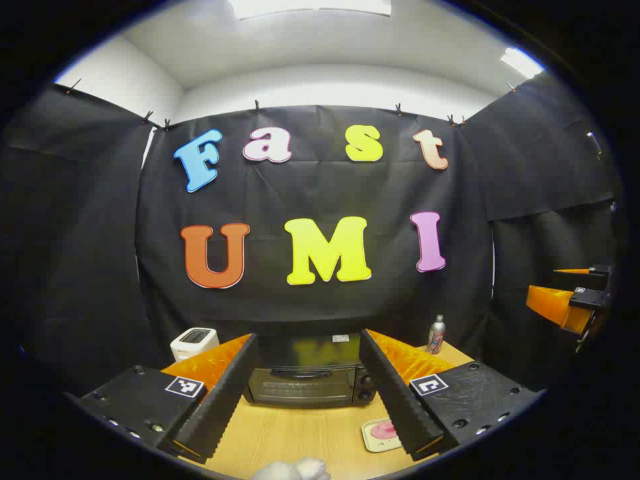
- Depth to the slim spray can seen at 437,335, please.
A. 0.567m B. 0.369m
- A. 0.567m
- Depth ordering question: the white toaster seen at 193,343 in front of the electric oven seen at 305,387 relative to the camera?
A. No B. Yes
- A. No
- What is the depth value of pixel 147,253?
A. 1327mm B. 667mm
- B. 667mm
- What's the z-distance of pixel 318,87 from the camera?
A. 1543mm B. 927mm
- B. 927mm
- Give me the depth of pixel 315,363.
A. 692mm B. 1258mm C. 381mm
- C. 381mm
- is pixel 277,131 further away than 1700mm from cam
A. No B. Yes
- A. No
